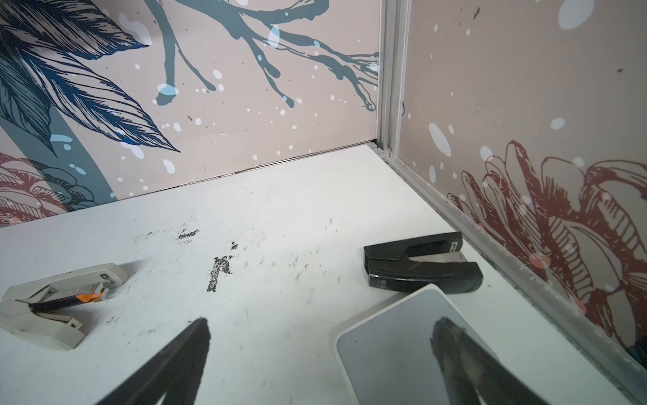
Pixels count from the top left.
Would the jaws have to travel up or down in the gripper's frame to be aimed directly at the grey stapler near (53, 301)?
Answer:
down
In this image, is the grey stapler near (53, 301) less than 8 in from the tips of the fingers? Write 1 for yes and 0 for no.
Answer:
0
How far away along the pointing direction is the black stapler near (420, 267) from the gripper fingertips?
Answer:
approximately 4.0 in
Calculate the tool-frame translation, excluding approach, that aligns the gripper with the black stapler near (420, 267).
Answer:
3.6 in right, 2.3 in down
